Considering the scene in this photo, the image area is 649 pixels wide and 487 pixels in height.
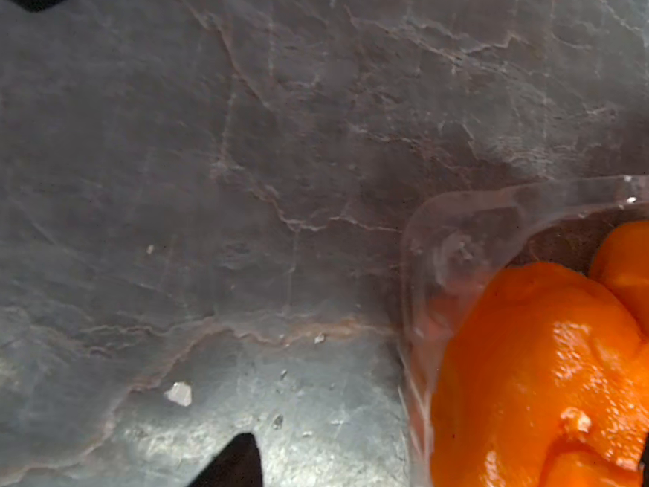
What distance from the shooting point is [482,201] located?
16.1 centimetres

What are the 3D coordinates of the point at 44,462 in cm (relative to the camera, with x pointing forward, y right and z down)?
(15.5, -6.6, 4.9)

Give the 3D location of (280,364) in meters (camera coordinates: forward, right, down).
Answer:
(0.160, -0.011, 0.032)

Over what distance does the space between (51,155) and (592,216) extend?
166 mm

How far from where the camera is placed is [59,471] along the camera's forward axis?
6.15 inches

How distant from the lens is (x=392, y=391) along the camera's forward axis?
16.6 cm

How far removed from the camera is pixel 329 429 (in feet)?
0.541

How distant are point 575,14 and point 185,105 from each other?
0.132 m

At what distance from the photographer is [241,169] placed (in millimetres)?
151

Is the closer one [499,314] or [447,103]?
[499,314]

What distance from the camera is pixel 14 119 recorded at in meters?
0.142

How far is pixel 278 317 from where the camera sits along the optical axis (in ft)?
0.519

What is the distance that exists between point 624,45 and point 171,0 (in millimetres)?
152

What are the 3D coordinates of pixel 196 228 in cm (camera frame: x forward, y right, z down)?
(15.1, -3.3, -0.5)

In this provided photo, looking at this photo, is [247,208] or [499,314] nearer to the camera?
[499,314]

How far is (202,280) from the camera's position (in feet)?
0.505

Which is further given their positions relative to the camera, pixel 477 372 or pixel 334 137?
pixel 334 137

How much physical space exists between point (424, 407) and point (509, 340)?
0.051 m

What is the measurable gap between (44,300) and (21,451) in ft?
0.116

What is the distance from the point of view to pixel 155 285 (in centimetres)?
15.2

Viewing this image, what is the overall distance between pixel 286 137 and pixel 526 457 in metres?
0.103
